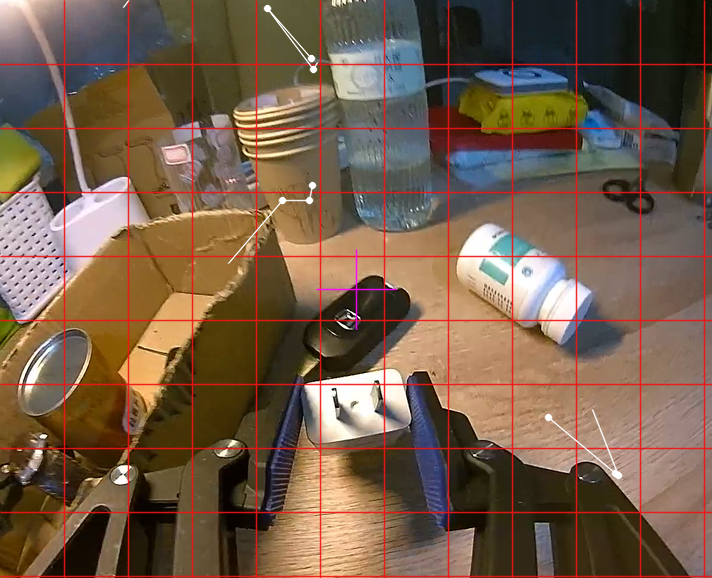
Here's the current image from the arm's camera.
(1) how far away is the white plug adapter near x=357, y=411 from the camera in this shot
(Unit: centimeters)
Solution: approx. 10.6 cm
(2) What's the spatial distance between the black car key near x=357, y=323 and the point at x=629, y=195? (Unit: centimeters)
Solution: approx. 30.1 cm
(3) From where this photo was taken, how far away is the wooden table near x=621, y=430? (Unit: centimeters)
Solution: approx. 13.4 cm
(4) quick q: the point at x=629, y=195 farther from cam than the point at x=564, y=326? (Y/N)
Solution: Y
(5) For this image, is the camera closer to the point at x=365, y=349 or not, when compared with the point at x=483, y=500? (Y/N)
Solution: N
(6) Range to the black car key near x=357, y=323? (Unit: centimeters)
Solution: approx. 19.2 cm
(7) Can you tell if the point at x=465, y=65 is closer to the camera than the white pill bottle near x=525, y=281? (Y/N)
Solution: N
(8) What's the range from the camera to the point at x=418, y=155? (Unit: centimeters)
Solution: approx. 23.9 cm
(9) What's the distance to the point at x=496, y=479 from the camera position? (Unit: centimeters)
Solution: approx. 6.4 cm
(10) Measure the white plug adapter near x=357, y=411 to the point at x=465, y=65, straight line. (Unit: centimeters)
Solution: approx. 51.2 cm
